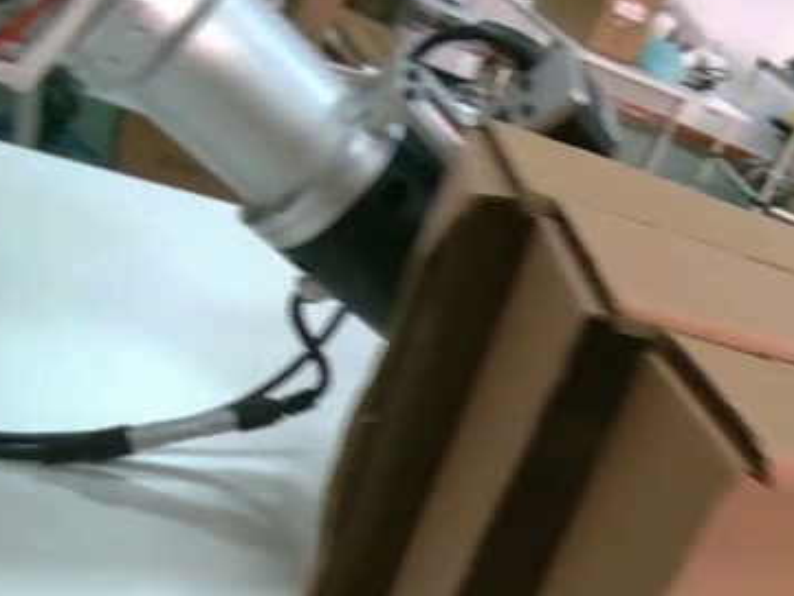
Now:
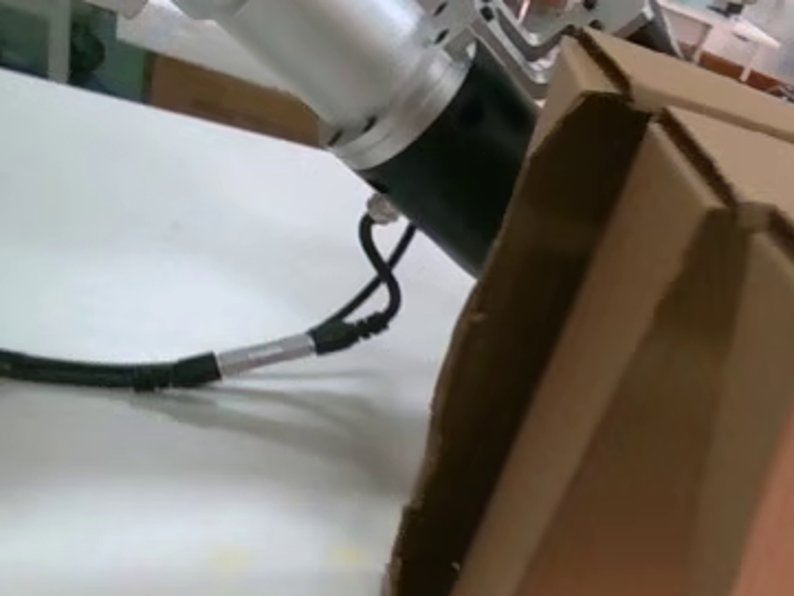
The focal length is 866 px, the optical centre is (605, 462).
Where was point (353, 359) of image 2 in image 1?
[276, 437]
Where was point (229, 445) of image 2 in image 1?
[135, 525]
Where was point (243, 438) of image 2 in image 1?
[151, 518]
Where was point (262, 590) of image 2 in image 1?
out of view
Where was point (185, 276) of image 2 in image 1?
[111, 344]
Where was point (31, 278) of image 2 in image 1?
out of view
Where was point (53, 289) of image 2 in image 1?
out of view
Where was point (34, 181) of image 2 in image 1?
out of view
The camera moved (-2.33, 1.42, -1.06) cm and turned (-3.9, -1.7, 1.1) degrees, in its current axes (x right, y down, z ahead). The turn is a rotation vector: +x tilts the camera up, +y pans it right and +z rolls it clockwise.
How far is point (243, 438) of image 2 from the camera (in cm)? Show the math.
In image 1: (151, 518)
Lens distortion: small
Without the rotation = (151, 518) rotated by (3.9, 1.7, -1.1) degrees = (185, 467)
Parallax in x = 185 − 243 = -58 px
Pixels from centre = 185 − 605 = -420 px
Depth = (focal length × move right − pixels from centre × move ahead) ÷ parallax = (866 × (-2.33) − (-420) × (-1.06)) ÷ (-58) = (-2017.78 − 445.2) ÷ (-58) = -2462.98 ÷ (-58) = 42.5 cm
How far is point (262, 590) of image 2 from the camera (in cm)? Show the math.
In image 1: out of view, so can't triangulate
Depth by eye ≈ 35.3 cm
